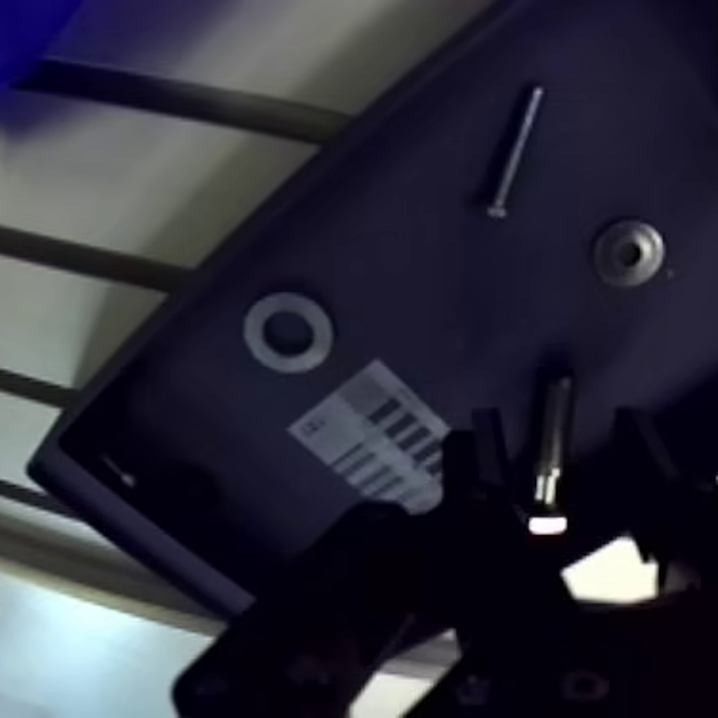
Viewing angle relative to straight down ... 32°
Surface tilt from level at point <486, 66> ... 6°
